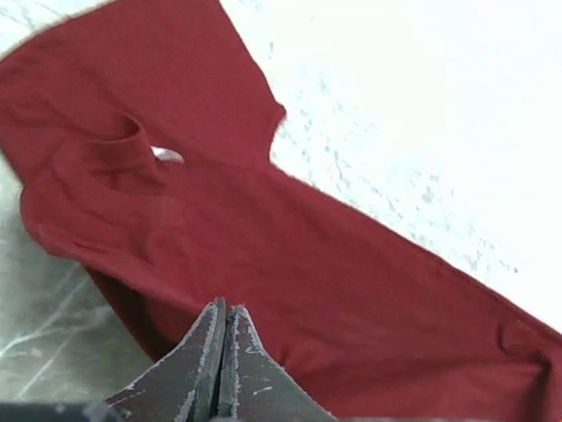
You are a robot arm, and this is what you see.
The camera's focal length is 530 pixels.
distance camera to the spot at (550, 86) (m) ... 0.662
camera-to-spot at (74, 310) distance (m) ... 0.380
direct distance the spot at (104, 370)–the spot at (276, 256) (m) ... 0.198
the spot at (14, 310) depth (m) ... 0.349
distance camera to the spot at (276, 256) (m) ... 0.515
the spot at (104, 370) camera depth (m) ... 0.389
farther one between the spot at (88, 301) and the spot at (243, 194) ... spot at (243, 194)
